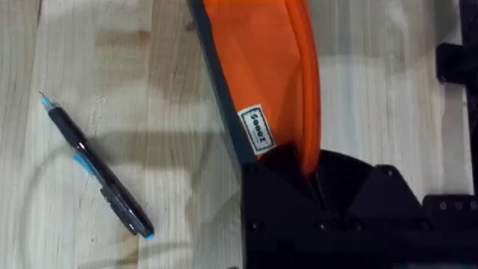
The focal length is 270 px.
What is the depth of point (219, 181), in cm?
24.8
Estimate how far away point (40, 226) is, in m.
0.21
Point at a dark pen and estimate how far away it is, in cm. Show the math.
Position in the image: (123, 204)
Edge pixels: (42, 97), (149, 238)
Apparent span = sqrt((149 - 42)^2 + (238 - 97)^2) = 177 px
Real span: about 14.6 cm
Depth = focal length * real span / apparent span = 270 * 14.6 / 177 = 22.3 cm
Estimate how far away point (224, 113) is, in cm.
25.1
